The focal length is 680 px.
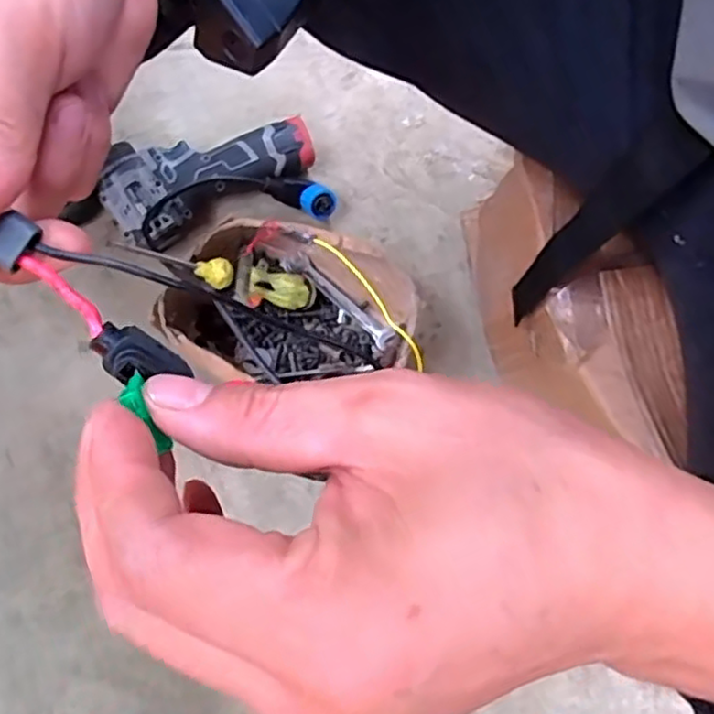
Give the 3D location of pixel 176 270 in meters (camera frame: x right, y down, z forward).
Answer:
(-0.151, -0.072, 0.548)

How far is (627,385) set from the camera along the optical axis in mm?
480

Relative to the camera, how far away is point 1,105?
0.544 feet

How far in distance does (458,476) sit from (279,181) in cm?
54.3

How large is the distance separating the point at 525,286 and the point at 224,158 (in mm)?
302

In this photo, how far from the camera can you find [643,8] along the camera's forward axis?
34.6 centimetres

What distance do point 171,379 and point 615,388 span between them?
38.5 centimetres

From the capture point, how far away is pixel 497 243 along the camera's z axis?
60.1 centimetres

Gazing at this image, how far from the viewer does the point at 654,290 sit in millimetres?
493

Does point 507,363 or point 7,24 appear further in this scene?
point 507,363

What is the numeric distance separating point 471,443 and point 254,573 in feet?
0.164

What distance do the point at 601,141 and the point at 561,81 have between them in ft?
0.131

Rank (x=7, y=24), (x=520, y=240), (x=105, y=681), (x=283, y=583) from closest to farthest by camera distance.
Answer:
(x=283, y=583) < (x=7, y=24) < (x=520, y=240) < (x=105, y=681)

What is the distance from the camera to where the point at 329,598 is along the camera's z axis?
0.119m

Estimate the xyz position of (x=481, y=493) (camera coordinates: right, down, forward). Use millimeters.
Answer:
(23, 25, 133)

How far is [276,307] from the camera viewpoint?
0.638m

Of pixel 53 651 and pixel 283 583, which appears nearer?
pixel 283 583

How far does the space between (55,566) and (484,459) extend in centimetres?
56.4

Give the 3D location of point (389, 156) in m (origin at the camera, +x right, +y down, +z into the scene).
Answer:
(0.032, -0.209, 0.694)

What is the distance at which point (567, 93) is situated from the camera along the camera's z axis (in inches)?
14.73

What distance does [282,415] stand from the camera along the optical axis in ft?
0.513

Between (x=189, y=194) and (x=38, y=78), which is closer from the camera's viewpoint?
(x=38, y=78)

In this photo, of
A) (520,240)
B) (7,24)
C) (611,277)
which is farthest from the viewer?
(520,240)
